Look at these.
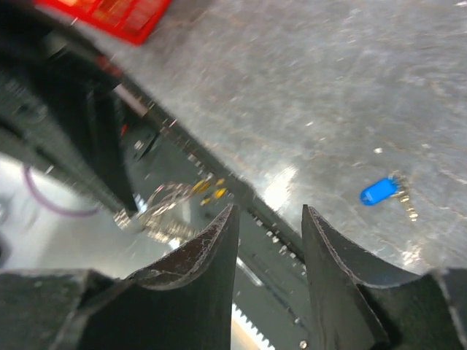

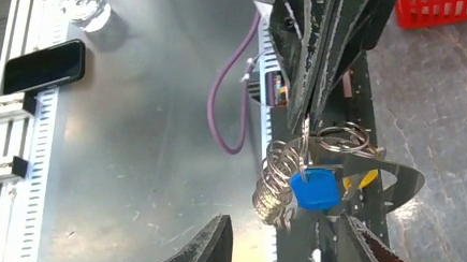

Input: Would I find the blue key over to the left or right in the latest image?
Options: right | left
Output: right
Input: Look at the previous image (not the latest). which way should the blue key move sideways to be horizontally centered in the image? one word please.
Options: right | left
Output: left
